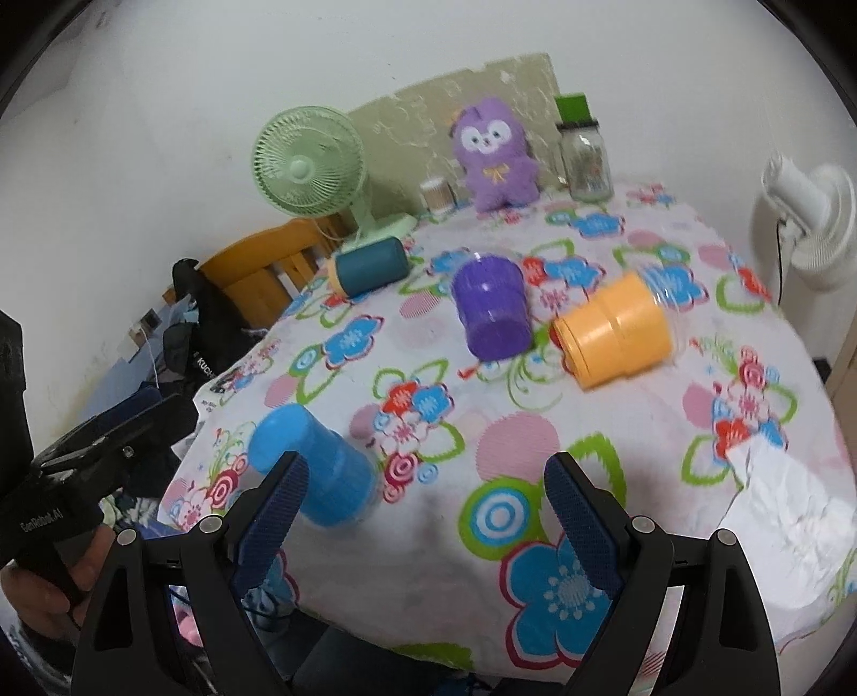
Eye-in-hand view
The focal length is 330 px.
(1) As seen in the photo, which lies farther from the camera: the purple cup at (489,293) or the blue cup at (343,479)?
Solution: The purple cup
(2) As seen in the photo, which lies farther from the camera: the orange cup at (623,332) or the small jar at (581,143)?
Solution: The small jar
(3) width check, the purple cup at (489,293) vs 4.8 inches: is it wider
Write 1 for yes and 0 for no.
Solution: 0
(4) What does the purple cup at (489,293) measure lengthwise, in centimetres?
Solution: ~9.2 centimetres
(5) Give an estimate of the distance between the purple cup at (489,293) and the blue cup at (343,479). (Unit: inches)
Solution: ~7.0 inches
